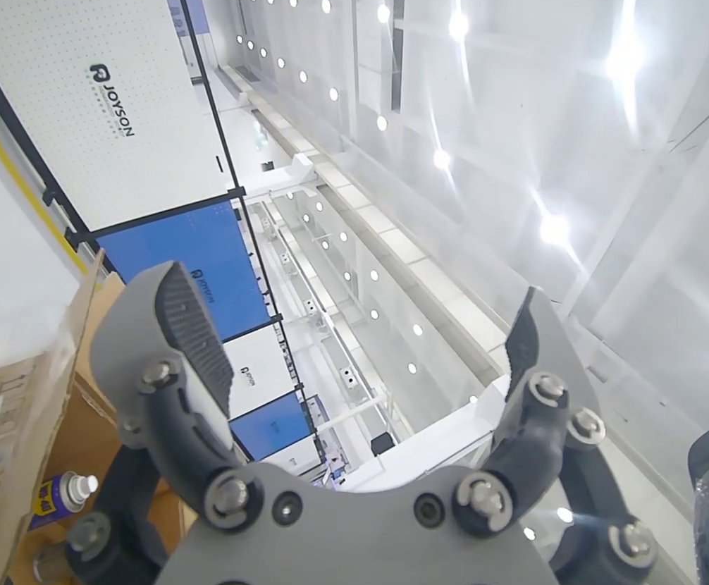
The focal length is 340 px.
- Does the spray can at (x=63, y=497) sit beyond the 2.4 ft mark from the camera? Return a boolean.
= false
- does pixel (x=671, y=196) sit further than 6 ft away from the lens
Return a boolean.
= true
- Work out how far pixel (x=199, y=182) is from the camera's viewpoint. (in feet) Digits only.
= 7.6
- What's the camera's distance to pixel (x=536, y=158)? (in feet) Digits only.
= 14.3
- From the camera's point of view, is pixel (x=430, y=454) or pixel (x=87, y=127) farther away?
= pixel (x=430, y=454)
